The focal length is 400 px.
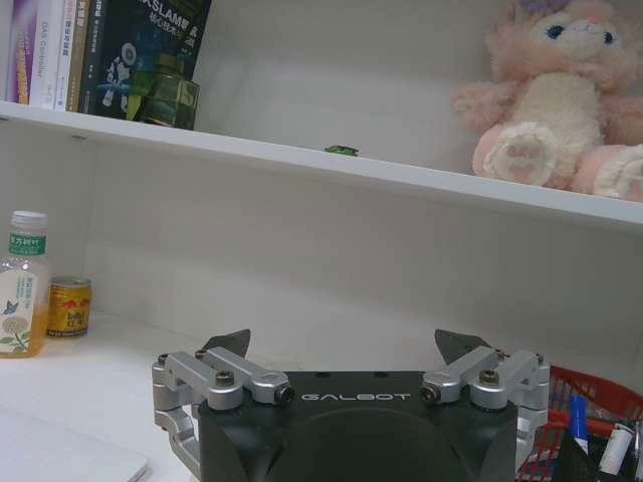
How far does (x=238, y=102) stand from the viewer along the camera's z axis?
683mm

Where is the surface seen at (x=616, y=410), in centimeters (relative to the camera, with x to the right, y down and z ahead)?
(41.3, 23.0, 55.2)

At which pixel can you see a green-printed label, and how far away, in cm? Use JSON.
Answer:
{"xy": [20, 287], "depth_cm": 53.5}

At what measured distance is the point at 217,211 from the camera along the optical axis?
2.321 feet

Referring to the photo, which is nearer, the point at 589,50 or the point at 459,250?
the point at 589,50

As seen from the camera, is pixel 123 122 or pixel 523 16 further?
pixel 523 16

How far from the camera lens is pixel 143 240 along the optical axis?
2.451 feet

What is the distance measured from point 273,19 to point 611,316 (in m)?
0.704

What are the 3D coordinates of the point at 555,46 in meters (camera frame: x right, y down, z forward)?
(0.272, -0.235, 0.460)

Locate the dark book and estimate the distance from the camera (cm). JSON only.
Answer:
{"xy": [141, 49], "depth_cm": 58.6}

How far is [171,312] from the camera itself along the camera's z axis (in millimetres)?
745

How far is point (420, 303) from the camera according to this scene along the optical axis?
0.638m

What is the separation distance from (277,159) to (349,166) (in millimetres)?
79

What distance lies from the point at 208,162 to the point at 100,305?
36.5 cm

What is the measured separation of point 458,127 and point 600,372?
424 mm

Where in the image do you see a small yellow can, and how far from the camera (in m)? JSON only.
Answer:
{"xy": [68, 306], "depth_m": 0.621}

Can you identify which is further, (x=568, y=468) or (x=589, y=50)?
(x=589, y=50)

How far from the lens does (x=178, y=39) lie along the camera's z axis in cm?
64.5

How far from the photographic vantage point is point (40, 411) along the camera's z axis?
45.4cm

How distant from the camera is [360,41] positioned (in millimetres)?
628
